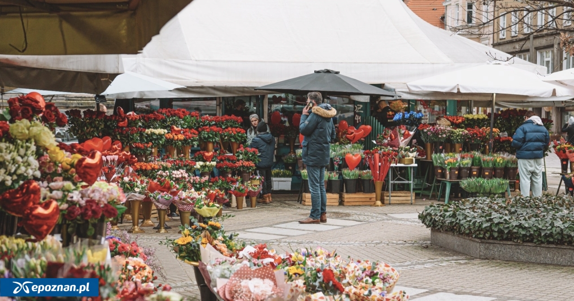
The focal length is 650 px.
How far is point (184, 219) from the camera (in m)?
9.27
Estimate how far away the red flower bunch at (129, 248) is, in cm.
491.0
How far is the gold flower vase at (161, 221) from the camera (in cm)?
971.9
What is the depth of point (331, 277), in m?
4.22
